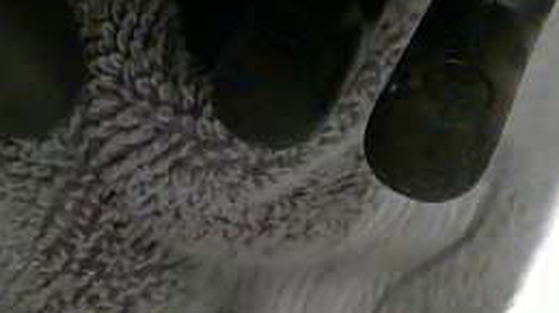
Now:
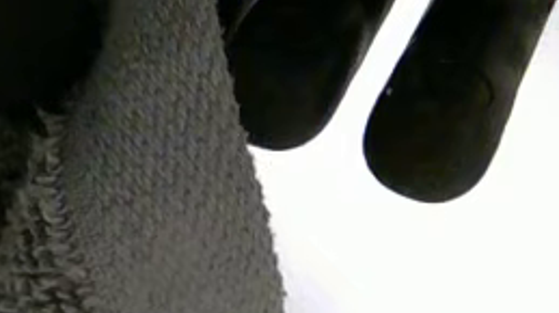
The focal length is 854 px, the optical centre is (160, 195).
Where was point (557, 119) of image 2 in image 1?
out of view
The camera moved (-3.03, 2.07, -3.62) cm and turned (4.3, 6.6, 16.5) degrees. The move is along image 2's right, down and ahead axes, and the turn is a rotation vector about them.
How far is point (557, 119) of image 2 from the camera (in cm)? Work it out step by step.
Same point in image 1: out of view, so can't triangulate
Depth by eye ~ 52.3 cm
